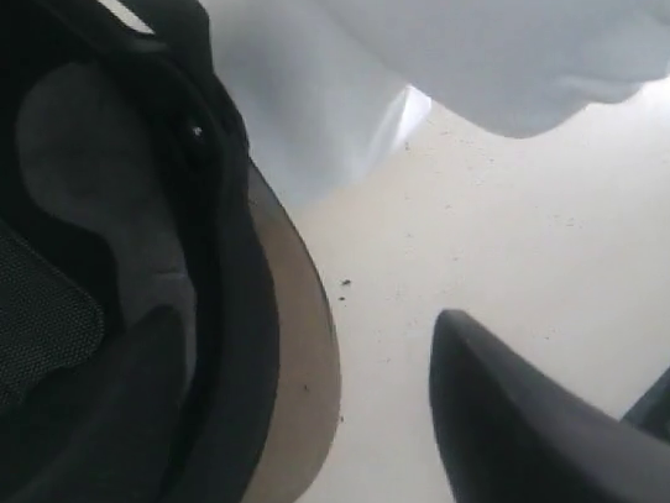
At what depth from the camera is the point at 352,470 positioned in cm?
34.1

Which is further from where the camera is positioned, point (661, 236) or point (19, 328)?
point (661, 236)

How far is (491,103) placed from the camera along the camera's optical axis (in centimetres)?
21.3

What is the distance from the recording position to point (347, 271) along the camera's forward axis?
14.65 inches

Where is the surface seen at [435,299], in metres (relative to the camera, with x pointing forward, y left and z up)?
(0.388, -0.064, -0.030)

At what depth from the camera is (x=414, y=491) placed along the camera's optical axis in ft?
1.15

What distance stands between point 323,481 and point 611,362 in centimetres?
21.6

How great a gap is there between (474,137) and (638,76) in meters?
0.26

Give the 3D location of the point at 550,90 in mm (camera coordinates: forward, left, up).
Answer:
(198, -70, 53)

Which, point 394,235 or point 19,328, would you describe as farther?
point 394,235

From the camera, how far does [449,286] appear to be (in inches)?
15.52

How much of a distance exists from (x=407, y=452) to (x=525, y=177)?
0.697 feet

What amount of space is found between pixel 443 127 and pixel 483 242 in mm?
86

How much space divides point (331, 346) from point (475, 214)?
0.14m

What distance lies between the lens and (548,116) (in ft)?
0.68

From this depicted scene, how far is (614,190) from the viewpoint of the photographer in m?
0.47

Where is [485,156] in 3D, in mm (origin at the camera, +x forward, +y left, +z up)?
(434, -107, 68)

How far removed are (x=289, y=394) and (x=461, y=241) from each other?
0.15 metres

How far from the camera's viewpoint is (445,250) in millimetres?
401

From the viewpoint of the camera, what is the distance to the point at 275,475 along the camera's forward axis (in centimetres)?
32.6

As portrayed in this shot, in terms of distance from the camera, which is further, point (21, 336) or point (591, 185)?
point (591, 185)
